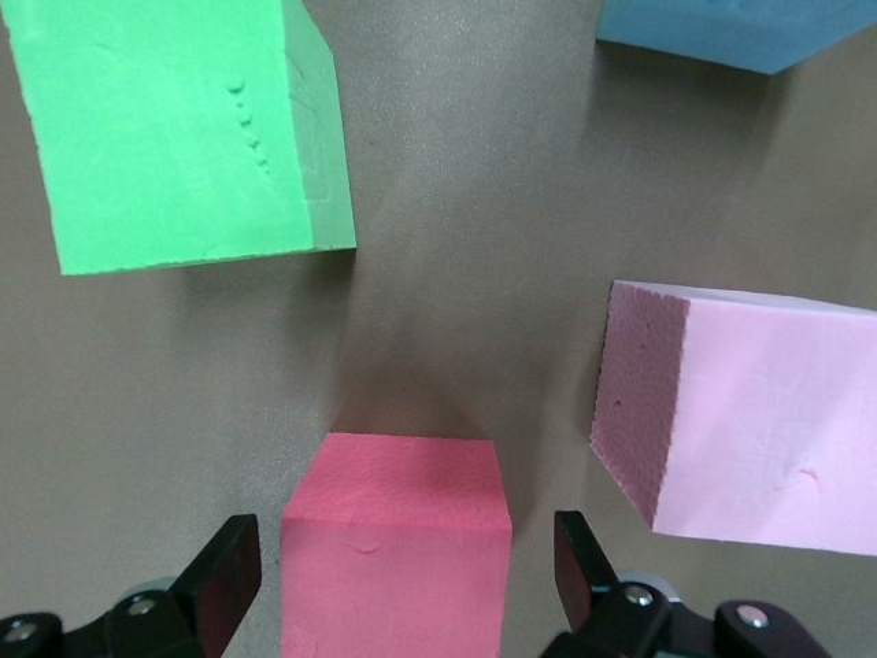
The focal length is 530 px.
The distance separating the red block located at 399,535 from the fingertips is 36 mm.
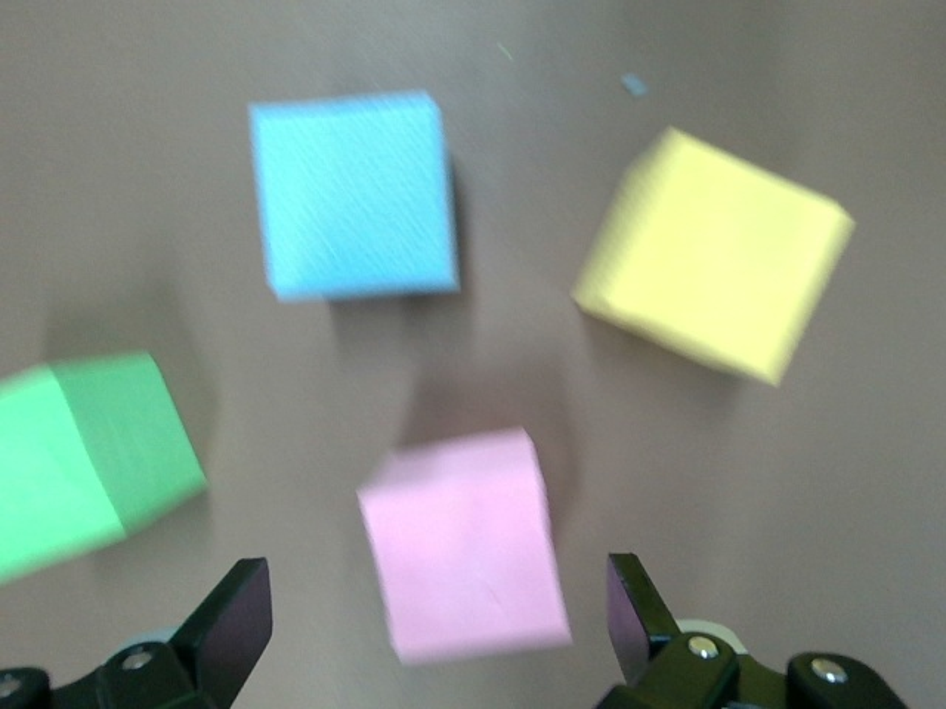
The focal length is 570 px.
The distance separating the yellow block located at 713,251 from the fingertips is 129 mm.
